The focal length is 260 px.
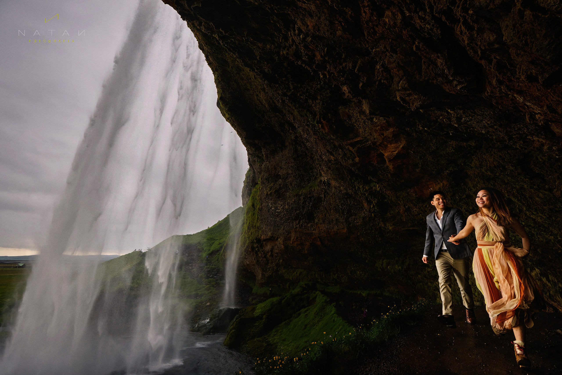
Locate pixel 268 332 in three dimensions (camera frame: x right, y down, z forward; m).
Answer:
(-0.57, 6.48, 11.53)

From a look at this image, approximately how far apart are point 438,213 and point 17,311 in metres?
15.6

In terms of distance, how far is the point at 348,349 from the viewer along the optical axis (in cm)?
599

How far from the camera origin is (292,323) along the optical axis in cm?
1152

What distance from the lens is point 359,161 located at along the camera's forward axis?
8680mm

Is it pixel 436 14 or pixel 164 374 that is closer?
pixel 436 14

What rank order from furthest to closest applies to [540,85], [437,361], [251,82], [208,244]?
[208,244]
[251,82]
[437,361]
[540,85]

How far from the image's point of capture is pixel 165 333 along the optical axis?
13484mm

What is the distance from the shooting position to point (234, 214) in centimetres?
2827

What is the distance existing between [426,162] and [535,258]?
3.39 metres

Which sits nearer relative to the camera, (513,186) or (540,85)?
(540,85)

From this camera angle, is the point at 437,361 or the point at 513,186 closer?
the point at 437,361

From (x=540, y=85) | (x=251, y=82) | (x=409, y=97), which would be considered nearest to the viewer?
(x=540, y=85)

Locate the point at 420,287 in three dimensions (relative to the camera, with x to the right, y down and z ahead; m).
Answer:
(5.16, 3.68, 9.56)

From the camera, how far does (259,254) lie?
606 inches

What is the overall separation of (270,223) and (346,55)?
32.0 feet

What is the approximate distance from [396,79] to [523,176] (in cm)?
342

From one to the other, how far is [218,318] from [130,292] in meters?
8.78

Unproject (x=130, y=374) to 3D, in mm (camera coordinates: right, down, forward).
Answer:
(-5184, 6443, 8898)

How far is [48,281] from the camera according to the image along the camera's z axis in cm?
1105

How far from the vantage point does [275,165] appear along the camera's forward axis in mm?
14781

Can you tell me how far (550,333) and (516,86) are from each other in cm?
426

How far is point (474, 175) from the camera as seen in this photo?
670cm
